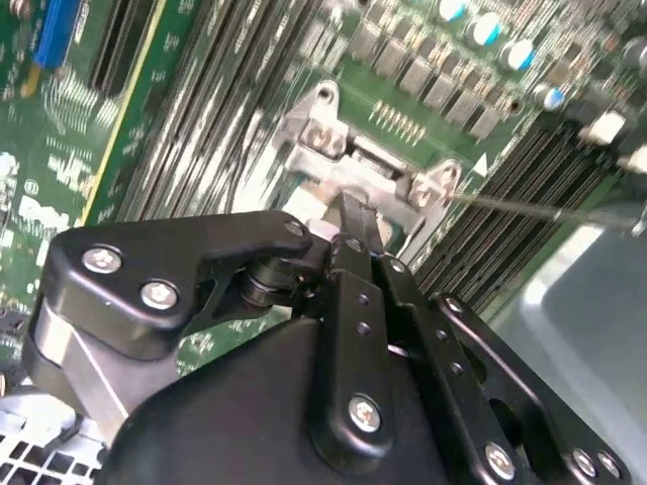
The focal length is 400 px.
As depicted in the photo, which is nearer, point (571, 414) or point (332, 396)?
point (332, 396)

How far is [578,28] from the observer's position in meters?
0.137

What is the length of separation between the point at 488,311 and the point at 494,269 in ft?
0.076

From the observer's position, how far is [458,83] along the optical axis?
14.2 centimetres

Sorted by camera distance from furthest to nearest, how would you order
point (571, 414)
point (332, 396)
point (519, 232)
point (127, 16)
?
point (519, 232)
point (127, 16)
point (571, 414)
point (332, 396)

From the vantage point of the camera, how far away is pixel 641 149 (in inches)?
5.50

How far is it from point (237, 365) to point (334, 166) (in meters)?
0.097

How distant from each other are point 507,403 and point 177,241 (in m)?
0.087

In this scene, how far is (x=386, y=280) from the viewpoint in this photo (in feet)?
0.384

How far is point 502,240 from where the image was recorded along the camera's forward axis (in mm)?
171

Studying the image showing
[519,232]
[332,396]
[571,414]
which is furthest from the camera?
[519,232]

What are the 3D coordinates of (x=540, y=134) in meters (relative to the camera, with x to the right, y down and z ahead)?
(0.082, -0.040, 0.149)

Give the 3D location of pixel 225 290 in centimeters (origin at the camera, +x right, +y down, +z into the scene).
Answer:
(-2.6, 1.3, 10.7)

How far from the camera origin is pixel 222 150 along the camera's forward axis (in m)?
0.151

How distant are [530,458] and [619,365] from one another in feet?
0.242

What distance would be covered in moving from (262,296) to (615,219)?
5.85 inches

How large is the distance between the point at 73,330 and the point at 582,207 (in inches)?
7.21

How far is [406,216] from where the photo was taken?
6.26 inches

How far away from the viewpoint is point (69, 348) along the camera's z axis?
0.068m

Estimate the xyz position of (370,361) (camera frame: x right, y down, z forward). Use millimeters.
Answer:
(9, 23, 75)

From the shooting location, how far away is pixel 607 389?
134mm

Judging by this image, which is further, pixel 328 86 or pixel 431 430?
pixel 328 86

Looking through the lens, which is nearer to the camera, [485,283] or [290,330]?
[290,330]
